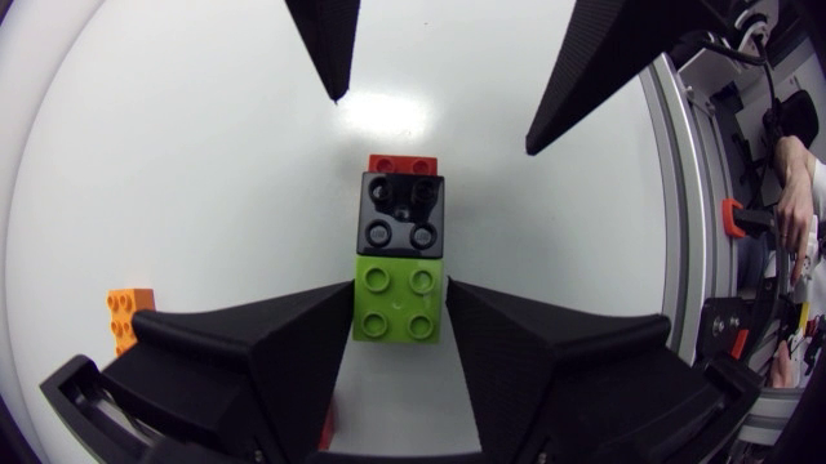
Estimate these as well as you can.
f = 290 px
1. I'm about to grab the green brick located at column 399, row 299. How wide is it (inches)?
About 1.1 in across.
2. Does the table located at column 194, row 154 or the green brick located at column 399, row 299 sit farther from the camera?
That would be the table.
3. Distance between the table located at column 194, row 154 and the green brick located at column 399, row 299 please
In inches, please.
Best guess: 6.2 in.
